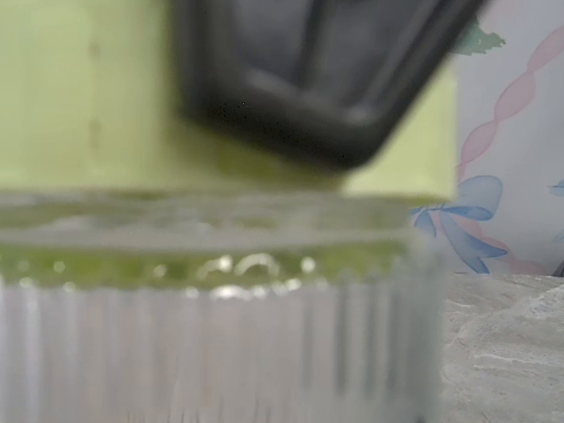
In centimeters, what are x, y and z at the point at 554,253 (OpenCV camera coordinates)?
(33.4, 5.5, 65.1)

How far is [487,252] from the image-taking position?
0.66m

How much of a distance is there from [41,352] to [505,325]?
1.767 ft

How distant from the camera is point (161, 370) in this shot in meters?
0.09

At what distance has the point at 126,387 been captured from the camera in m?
0.09

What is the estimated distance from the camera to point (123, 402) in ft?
0.28

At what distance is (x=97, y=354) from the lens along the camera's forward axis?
0.09m

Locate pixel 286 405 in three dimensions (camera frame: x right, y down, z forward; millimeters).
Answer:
(1, 46, 107)

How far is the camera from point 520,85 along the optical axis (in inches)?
22.78

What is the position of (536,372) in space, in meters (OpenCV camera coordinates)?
(0.236, 0.149, 0.476)

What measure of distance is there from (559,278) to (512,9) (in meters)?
0.29

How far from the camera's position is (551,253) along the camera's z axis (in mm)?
652

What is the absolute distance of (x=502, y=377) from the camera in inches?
18.48

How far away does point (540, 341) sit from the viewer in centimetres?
51.1
